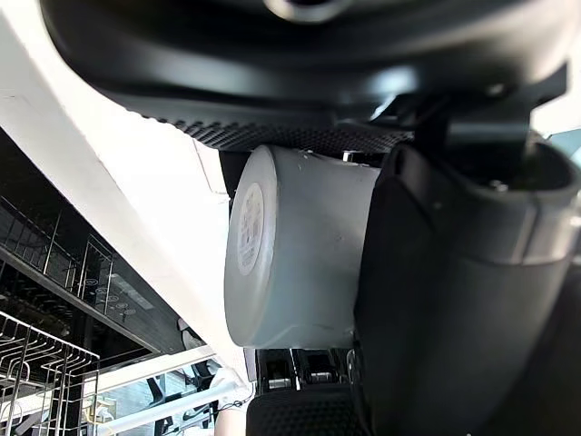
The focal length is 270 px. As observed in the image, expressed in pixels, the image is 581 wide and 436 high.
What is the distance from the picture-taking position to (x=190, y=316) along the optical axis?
17.47 inches

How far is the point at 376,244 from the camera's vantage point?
0.214 feet

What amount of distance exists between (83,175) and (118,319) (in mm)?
332

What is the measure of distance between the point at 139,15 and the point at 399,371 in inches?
3.13

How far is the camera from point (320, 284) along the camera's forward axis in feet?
0.247

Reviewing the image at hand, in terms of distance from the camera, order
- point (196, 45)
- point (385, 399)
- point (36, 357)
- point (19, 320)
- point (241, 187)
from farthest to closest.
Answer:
point (36, 357)
point (19, 320)
point (241, 187)
point (385, 399)
point (196, 45)

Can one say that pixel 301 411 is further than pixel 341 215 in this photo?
Yes

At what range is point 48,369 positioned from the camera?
0.494 meters

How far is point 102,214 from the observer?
238 millimetres

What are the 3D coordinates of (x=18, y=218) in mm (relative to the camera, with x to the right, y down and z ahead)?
(-265, -10, 250)

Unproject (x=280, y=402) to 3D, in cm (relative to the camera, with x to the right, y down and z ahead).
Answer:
(-0.9, 6.9, 10.9)

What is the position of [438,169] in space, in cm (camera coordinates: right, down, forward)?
(2.3, -1.0, 4.8)

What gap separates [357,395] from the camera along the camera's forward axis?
76 millimetres

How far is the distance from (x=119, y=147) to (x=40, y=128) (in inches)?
2.34

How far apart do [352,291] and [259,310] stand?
0.027 m

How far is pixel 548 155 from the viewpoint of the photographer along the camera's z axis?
0.048m

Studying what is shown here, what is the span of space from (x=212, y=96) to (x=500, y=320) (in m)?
0.065

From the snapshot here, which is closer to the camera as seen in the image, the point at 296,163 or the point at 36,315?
the point at 296,163

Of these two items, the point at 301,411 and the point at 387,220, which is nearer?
the point at 387,220

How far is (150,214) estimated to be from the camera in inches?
10.76

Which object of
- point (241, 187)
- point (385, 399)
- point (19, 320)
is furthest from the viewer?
point (19, 320)

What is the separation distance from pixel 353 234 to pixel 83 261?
0.361 m

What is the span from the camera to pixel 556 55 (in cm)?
4.2
